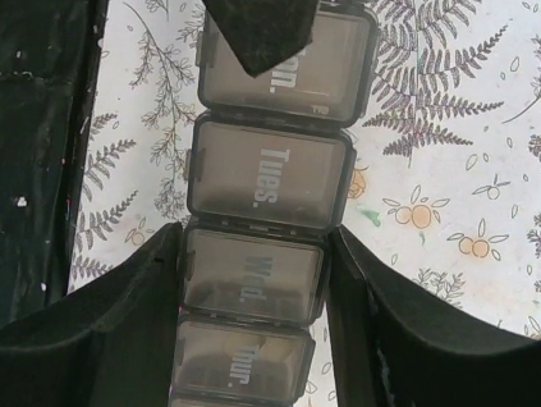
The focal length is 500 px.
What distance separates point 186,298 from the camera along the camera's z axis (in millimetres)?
135

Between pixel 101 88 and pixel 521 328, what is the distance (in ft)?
0.896

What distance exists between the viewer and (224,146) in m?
0.118

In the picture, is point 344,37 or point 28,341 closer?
point 28,341

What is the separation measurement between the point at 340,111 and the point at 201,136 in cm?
3.3

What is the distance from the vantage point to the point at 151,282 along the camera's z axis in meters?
0.101

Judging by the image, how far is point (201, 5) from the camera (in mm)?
286

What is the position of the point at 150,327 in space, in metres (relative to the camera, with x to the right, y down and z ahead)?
(-0.024, 0.024, 0.100)

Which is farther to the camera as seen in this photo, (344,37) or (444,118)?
(444,118)

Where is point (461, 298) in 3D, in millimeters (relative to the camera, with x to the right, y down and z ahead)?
(105, 52, 283)

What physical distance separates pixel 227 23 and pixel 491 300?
0.818 feet

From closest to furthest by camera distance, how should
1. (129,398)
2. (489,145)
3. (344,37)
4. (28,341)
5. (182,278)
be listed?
(28,341) → (129,398) → (344,37) → (182,278) → (489,145)

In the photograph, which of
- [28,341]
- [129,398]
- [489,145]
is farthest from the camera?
[489,145]

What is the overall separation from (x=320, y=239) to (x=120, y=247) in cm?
19.3

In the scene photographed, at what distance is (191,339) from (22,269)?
207mm

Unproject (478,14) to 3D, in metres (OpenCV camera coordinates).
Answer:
(0.117, -0.106, 0.277)

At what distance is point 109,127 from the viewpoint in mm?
291

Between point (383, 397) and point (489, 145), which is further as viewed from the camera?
point (489, 145)

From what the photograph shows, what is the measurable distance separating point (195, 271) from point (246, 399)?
0.044 meters

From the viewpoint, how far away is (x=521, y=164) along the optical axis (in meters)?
0.278

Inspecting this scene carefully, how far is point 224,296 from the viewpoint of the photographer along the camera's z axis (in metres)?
0.133

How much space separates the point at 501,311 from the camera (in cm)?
28.2

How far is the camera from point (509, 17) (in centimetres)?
27.6
